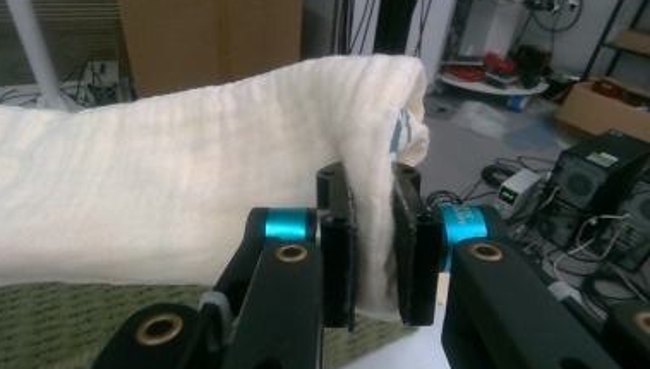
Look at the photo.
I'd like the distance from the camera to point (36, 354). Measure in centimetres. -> around 29.2 centimetres
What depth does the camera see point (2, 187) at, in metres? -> around 0.147 metres
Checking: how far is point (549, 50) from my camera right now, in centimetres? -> around 279.7 centimetres
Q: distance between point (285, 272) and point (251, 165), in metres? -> around 0.072 metres
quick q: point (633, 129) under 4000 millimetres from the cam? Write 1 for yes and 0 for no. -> 1
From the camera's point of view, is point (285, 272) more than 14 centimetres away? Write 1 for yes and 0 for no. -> 0
